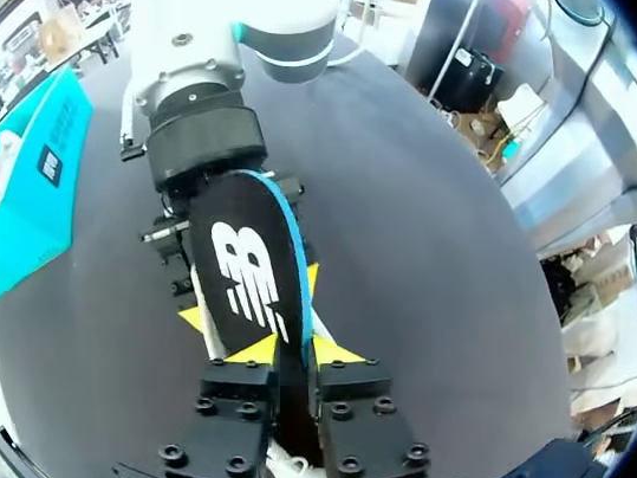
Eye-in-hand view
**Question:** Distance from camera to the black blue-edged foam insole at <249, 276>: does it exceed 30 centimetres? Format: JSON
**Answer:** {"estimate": false}

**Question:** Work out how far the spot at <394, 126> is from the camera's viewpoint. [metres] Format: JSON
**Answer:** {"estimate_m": 0.355}

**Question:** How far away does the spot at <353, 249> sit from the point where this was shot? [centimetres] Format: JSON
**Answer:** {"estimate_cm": 26.5}

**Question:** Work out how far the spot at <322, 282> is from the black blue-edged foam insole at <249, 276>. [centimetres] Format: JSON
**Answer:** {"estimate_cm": 13.6}

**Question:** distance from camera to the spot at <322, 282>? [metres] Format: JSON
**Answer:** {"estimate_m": 0.247}

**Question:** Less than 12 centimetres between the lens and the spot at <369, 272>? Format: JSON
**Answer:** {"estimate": false}

